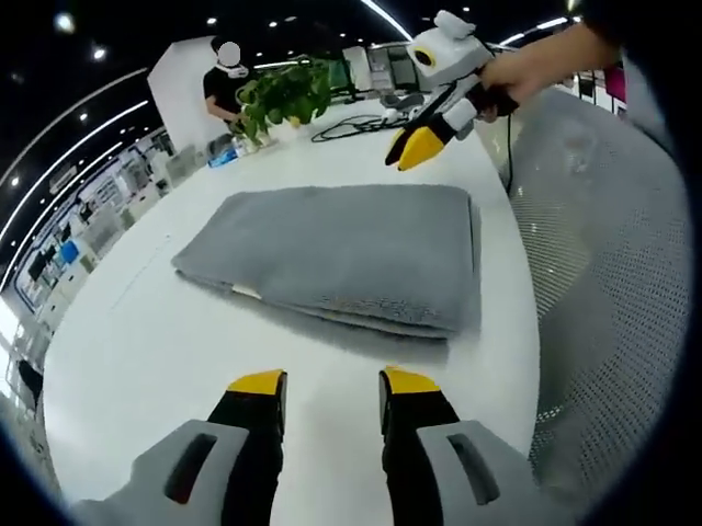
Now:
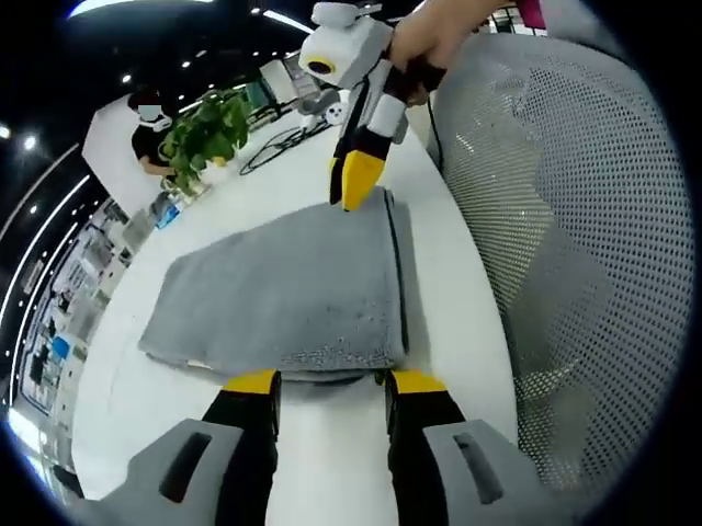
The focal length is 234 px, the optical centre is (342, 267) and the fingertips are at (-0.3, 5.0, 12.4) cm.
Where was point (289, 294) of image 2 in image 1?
[360, 251]
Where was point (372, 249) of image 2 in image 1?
[452, 237]
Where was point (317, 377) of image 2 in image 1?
[387, 327]
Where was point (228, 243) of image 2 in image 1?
[301, 192]
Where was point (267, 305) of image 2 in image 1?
[334, 255]
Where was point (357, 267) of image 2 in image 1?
[437, 244]
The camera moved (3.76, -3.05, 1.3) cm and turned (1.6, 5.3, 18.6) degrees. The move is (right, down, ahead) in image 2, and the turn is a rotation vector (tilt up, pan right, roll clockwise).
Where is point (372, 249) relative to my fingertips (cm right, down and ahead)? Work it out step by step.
Same point in image 1: (452, 237)
Lens distortion: too large to triangulate
Estimated depth ≈ 17.2 cm
Right of the camera = (x - centre x) * depth / focal length = (372 - 342) * 17.2 / 234 = 2.2 cm
Down from the camera = (y - centre y) * depth / focal length = (249 - 267) * 17.2 / 234 = -1.3 cm
Offset = (right, down, depth) - fingertips = (2.2, -1.3, 17.2) - (-0.3, 5.0, 12.4) = (2.5, -6.3, 4.8) cm
Between the fingers? no
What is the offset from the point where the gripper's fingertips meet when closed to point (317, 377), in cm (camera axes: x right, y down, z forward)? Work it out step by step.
Same point in image 1: (387, 327)
Lens distortion: small
Without the rotation = (387, 327) rotated by (-1.6, -5.3, -18.6) degrees = (383, 319)
Shift in x = 383 - 317 = 66 px
Pixels from centre = 383 - 342 = 41 px
Depth = (focal length * move right - pixels from centre * move ahead) / shift = (234 * 3.76 - 41 * 1.3) / 66 = (879.84 - 53.3) / 66 = 826.54 / 66 = 12.5 cm
Right of the camera ≈ -1.4 cm
Down from the camera ≈ 6.5 cm
Offset = (right, down, depth) - fingertips = (-1.4, 6.5, 12.5) - (-0.3, 5.0, 12.4) = (-1.1, 1.5, 0.1) cm
Between the fingers? maybe
